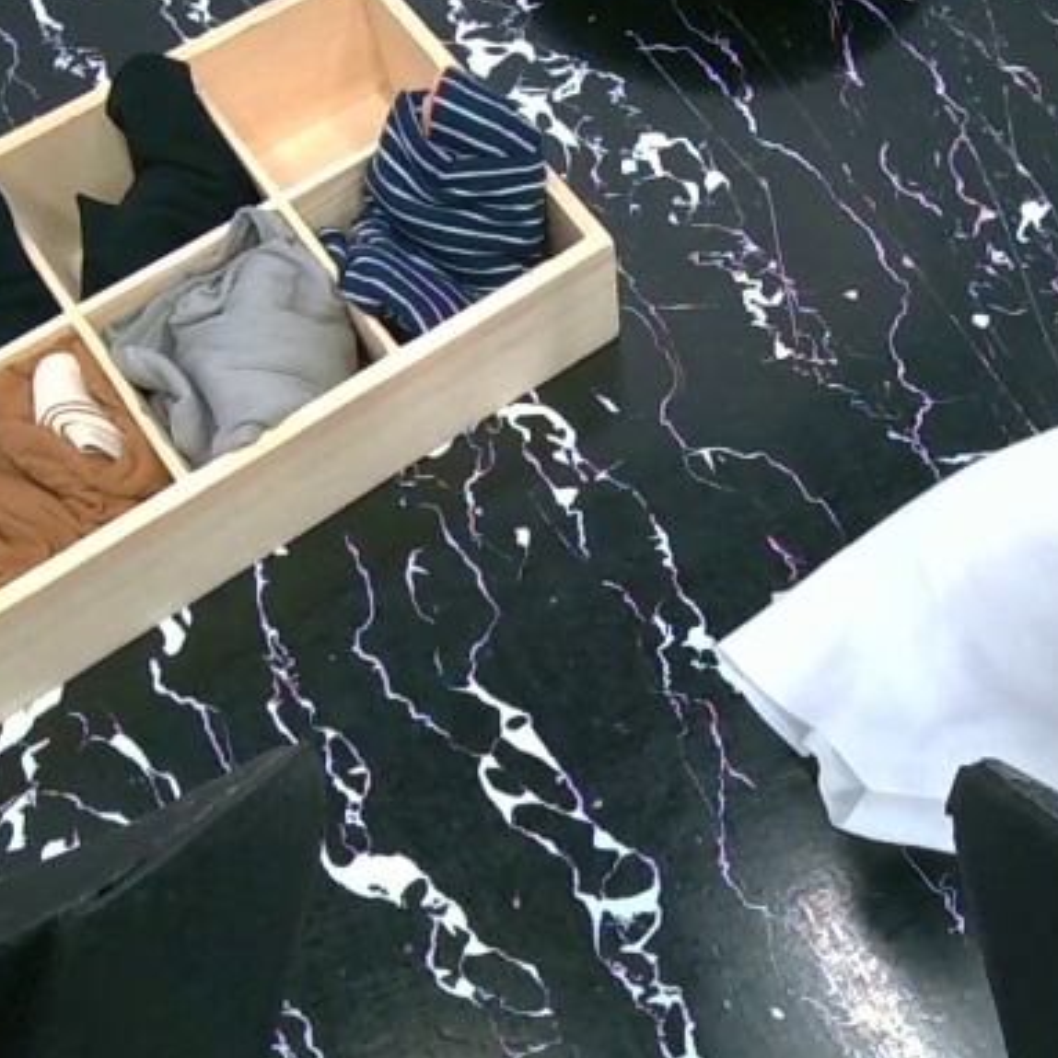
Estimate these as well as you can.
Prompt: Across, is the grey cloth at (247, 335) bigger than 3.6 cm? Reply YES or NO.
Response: YES

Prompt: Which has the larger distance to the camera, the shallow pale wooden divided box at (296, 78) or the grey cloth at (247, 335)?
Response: the shallow pale wooden divided box

